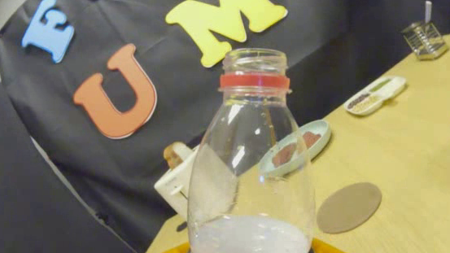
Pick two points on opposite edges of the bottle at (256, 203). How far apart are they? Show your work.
Real size ≈ 5.4 cm
Opposite edges: (189, 200), (314, 206)
Size in the image = √((314 − 189)² + (206 − 200)²) = 125 px
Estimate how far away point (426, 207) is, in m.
0.204
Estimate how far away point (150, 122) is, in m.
0.827
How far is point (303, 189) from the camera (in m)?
0.108
